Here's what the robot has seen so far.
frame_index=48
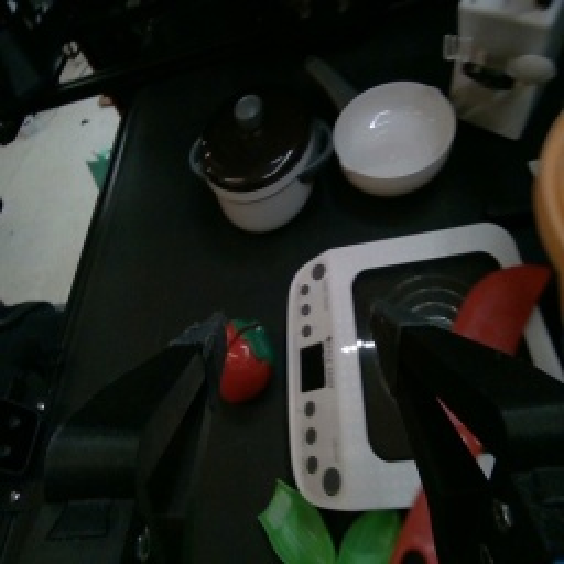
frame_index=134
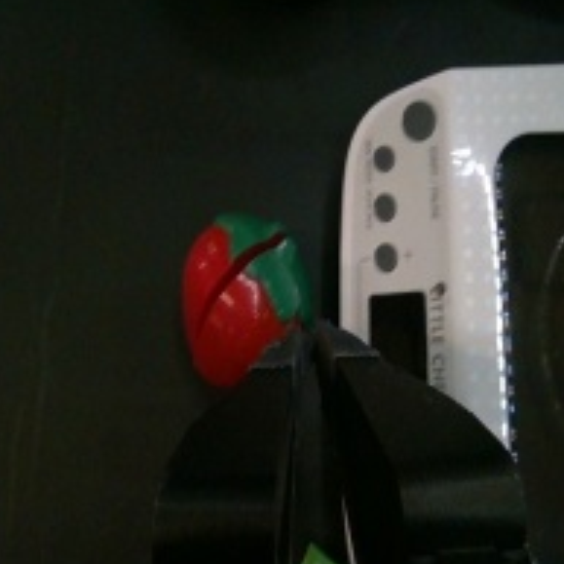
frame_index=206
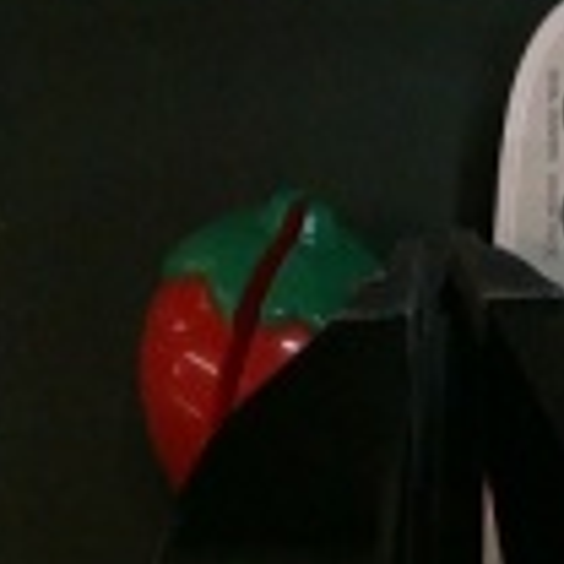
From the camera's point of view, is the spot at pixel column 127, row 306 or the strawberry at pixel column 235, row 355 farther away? the spot at pixel column 127, row 306
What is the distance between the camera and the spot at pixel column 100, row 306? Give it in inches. 7.5 inches
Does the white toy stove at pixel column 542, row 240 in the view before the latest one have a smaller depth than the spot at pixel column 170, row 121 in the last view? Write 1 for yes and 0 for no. 1
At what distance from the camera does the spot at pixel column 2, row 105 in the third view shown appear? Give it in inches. 7.9 inches
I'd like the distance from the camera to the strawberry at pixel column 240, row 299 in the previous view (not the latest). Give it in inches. 6.4 inches
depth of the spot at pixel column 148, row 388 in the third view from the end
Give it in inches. 3.5 inches
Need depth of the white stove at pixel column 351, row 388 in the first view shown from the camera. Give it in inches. 9.8 inches
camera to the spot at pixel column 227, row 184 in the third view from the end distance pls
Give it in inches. 12.9 inches
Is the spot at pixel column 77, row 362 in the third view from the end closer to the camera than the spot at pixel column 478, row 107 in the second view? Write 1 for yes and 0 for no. 0
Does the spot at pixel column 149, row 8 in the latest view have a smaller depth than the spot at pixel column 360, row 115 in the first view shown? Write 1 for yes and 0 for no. 1
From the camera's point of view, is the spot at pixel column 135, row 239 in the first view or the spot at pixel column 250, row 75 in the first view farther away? the spot at pixel column 250, row 75 in the first view
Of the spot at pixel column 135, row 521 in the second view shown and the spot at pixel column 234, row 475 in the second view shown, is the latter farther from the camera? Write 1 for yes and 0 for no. 0
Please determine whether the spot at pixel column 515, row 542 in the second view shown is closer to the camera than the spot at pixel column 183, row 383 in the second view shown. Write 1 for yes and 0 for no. 1
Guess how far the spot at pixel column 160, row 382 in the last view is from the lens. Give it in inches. 6.1 inches
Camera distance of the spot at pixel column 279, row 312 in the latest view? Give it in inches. 5.8 inches
